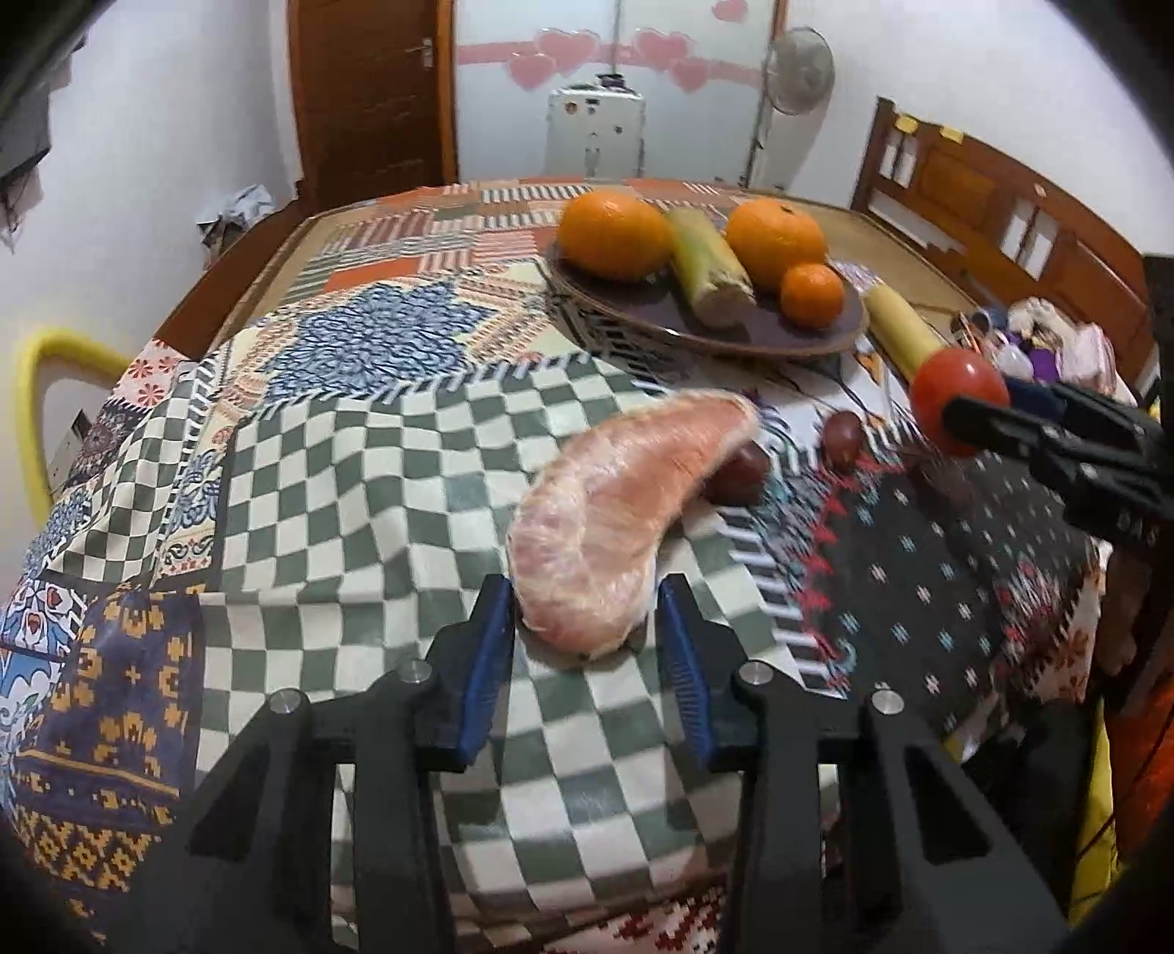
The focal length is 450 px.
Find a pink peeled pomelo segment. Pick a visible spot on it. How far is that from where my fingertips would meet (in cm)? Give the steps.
Where the fingertips would meet: at (587, 591), depth ~ 13.1 cm
Pink peeled pomelo segment: at (624, 514), depth ~ 12.4 cm
Ahead = object depth - fingertip depth = 12.4 - 13.1 = -0.7 cm
Right of the fingertips ~ 1.0 cm
Down from the fingertips ~ -2.3 cm
Straight-line distance = sqrt(ahead**2 + right**2 + down**2) = sqrt((-0.7)**2 + 1.0**2 + (-2.3)**2) = 2.6 cm
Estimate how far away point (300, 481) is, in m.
0.152
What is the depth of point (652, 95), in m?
1.504
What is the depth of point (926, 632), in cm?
12.0
